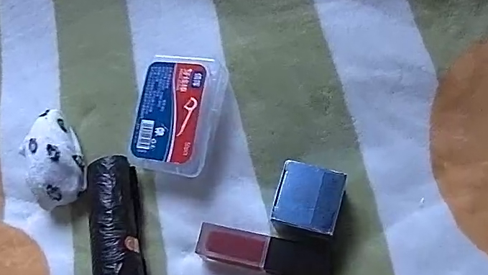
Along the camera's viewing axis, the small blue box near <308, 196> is 9.9 inches out.
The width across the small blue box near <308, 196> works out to 1.5 inches.
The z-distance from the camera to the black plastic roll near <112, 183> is 11.2 inches.
